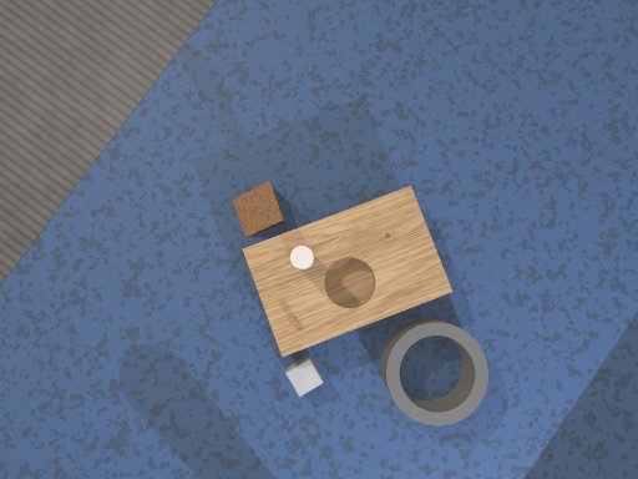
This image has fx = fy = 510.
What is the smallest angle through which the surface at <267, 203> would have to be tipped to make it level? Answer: Approx. 33 deg
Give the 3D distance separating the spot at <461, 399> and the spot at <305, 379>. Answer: Approx. 0.160 m
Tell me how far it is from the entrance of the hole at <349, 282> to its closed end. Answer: Approx. 0.022 m
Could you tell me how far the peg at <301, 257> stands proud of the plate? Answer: Approx. 0.054 m
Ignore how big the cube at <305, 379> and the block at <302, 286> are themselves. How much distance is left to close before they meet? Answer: Approx. 0.014 m
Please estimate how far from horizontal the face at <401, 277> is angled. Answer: Approx. 0 deg
